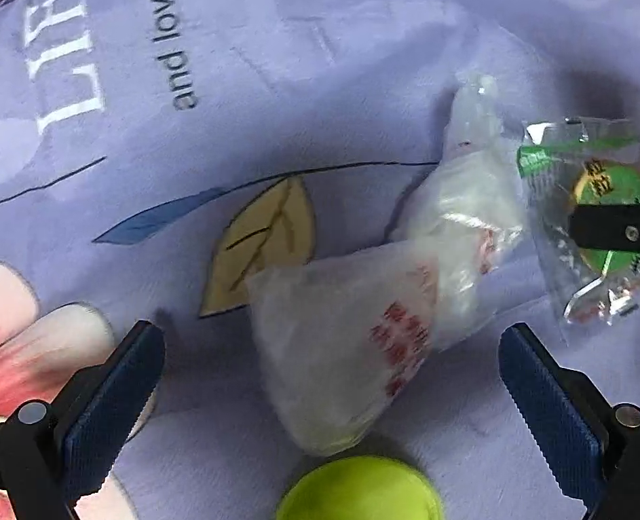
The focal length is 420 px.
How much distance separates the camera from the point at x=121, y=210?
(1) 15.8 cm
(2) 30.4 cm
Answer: (1)
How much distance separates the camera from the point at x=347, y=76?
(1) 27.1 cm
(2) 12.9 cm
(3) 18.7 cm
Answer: (3)
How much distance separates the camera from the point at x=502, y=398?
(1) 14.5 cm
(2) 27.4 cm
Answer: (1)
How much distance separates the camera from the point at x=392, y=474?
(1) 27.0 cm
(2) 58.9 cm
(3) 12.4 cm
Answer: (3)
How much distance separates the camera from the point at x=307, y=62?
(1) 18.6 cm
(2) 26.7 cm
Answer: (1)
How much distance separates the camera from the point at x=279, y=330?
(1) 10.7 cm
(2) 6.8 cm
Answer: (1)
